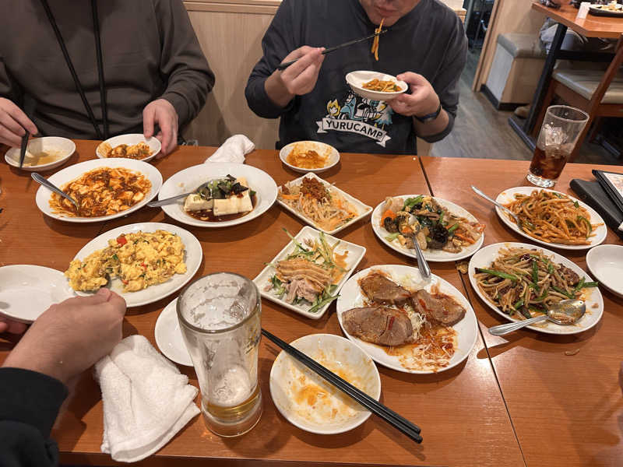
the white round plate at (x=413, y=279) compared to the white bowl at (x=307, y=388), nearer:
the white bowl
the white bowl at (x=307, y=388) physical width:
13 cm
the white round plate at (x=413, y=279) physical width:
20 cm
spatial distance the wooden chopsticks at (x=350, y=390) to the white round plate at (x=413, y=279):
24 cm
